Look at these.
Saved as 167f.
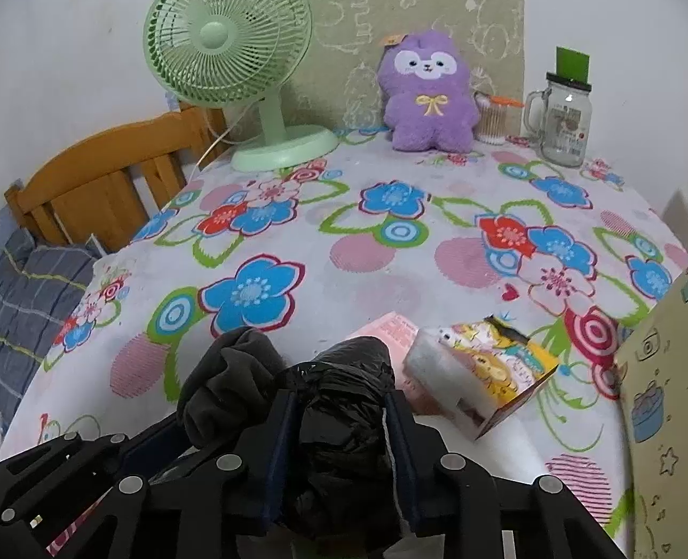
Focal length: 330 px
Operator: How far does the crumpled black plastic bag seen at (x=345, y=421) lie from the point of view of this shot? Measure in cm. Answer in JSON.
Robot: {"value_cm": 10.4}
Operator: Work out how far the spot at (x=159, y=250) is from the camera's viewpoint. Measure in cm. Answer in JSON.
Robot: {"value_cm": 31.8}
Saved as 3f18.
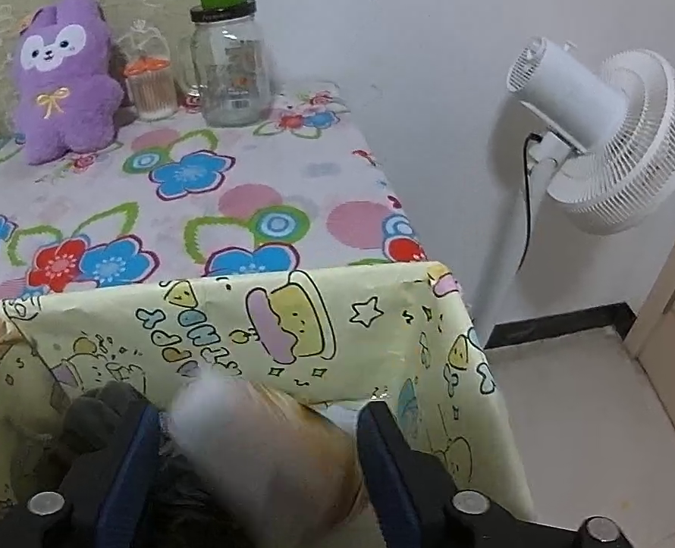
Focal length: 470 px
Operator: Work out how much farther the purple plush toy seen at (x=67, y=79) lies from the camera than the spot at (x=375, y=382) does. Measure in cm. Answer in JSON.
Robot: {"value_cm": 22.0}
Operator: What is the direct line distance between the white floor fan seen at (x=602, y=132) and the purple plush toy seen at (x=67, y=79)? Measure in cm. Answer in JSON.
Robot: {"value_cm": 66.1}
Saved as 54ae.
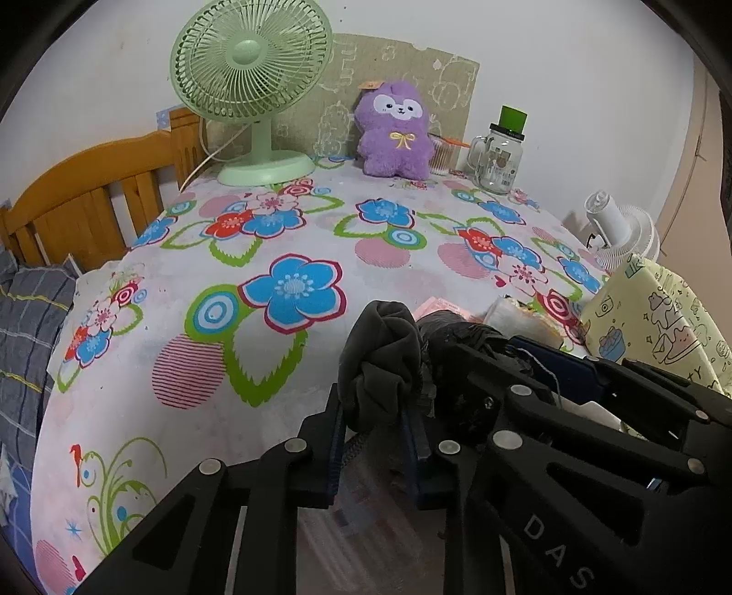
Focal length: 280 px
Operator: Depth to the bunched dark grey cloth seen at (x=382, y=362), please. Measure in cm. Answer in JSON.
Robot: {"value_cm": 10.9}
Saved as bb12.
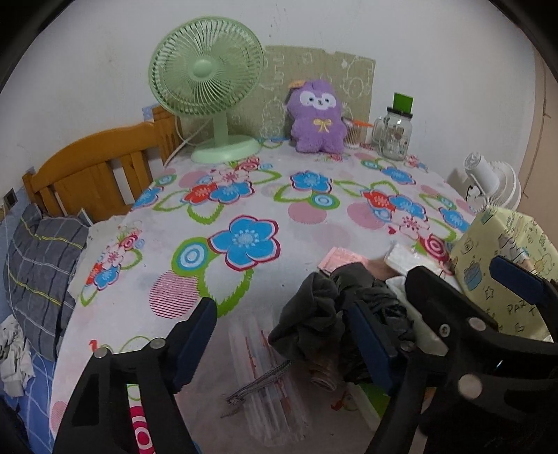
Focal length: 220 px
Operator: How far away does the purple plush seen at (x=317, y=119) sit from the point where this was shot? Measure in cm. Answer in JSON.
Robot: {"value_cm": 42.9}
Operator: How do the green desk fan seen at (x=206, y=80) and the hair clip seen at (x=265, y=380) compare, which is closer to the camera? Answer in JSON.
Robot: {"value": "hair clip"}
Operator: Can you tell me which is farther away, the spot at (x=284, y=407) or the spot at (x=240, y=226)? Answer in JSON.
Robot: {"value": "spot at (x=240, y=226)"}
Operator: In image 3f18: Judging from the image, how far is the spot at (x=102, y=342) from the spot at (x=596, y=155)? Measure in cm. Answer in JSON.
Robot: {"value_cm": 61.1}
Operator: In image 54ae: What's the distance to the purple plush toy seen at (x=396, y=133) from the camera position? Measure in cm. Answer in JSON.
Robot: {"value_cm": 39.6}
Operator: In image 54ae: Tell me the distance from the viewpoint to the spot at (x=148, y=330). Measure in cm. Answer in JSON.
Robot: {"value_cm": 16.7}
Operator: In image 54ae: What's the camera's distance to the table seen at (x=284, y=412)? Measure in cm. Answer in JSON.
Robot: {"value_cm": 14.6}
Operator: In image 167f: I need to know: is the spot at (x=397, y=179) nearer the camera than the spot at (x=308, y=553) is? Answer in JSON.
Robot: {"value": false}
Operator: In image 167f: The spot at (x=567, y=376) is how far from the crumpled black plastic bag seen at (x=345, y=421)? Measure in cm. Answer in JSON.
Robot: {"value_cm": 14.7}
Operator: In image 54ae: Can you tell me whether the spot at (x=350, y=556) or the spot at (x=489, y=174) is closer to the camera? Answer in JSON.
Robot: {"value": "spot at (x=350, y=556)"}
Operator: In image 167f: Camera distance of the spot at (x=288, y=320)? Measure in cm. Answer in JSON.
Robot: {"value_cm": 22.0}
